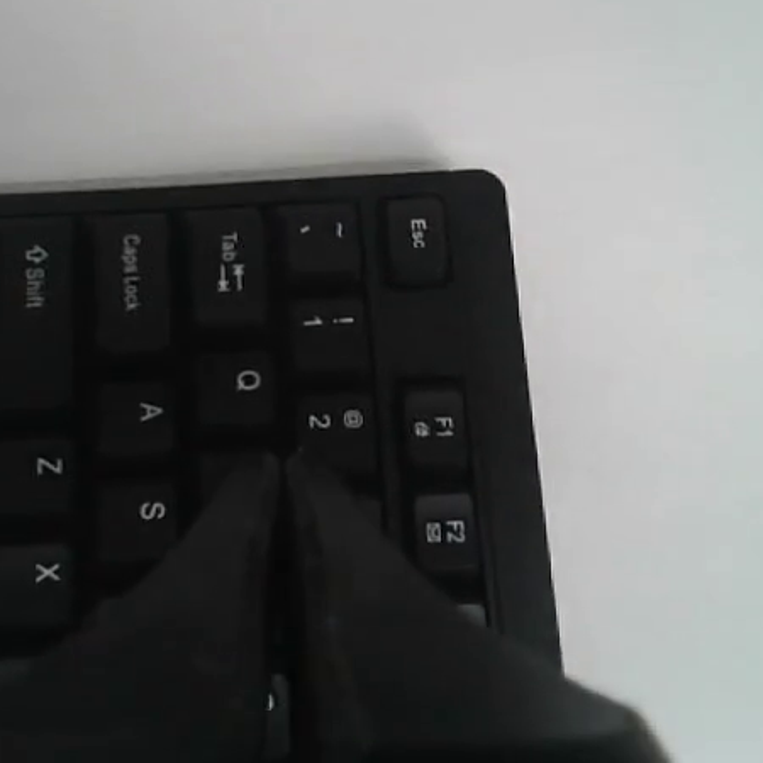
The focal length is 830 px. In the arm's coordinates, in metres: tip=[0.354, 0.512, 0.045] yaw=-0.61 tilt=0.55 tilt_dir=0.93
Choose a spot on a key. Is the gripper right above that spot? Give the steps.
Key: pixel (31, 348)
Going straight down, the gripper lands at: (266, 535)
Gap right in the image ≈ -0.046 m
Gap up in the image ≈ 0.034 m
Image right, in the arm's axes = (cos(yaw), sin(yaw)) = (cos(-0.61), sin(-0.61)) = (0.820, -0.573)
Image up, in the arm's axes = (-sin(yaw), cos(yaw)) = (0.573, 0.820)
Move = gap right · image right + gap up · image up = -0.046 · (0.820, -0.573) + 0.034 · (0.573, 0.820) = (-0.018, 0.054) m
Goal = tip + move = (0.354, 0.512) + (-0.018, 0.054) = (0.336, 0.566) m
Distance to move = √((-0.018)² + 0.054²) = 0.057 m
Lined up (within 0.02 m)? 0.057 ≥ 0.02, so no
